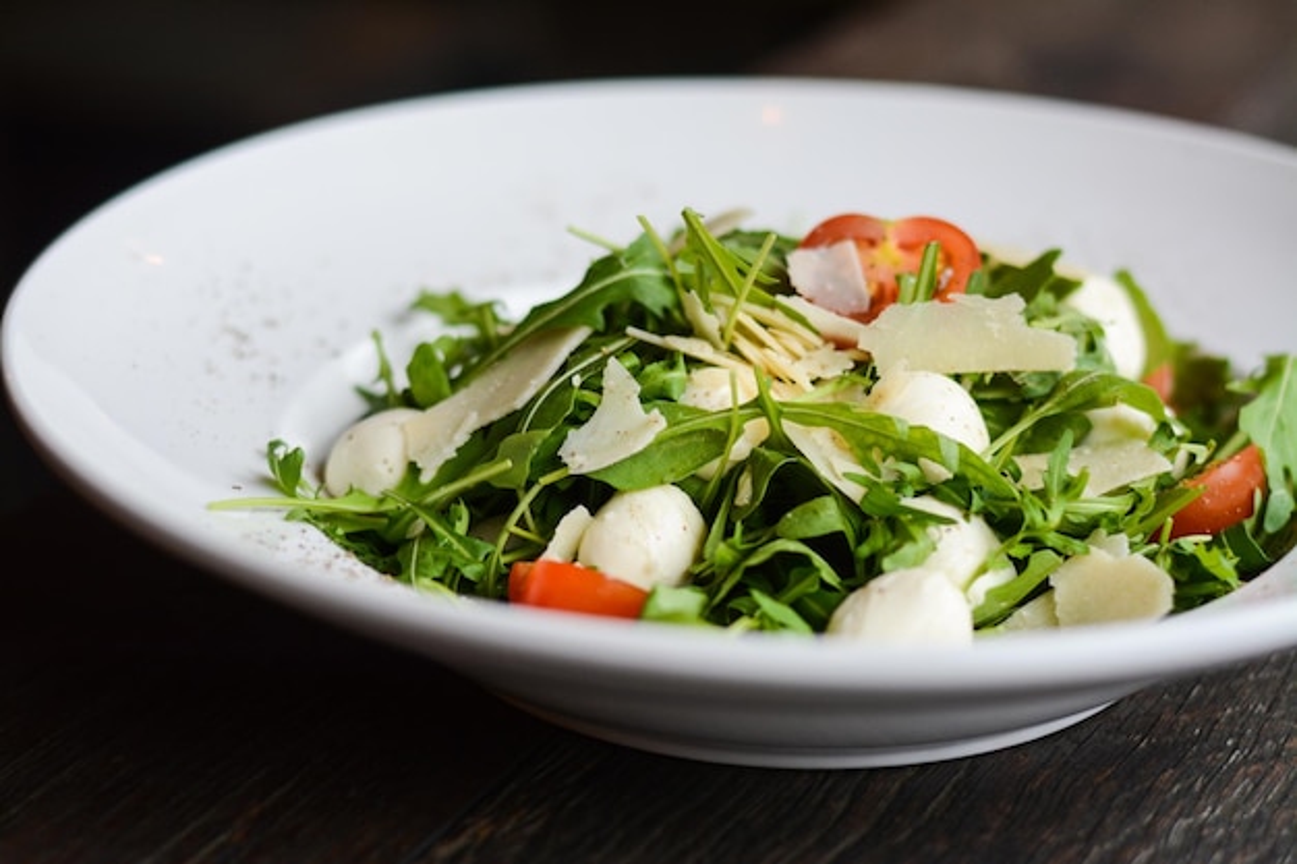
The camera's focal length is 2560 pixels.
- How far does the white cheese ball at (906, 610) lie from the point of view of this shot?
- 44.1 centimeters
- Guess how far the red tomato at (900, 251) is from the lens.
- 54.5 centimeters
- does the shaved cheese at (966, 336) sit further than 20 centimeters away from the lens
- yes
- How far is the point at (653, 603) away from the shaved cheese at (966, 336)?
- 9.3 centimeters
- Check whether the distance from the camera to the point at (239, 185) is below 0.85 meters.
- yes
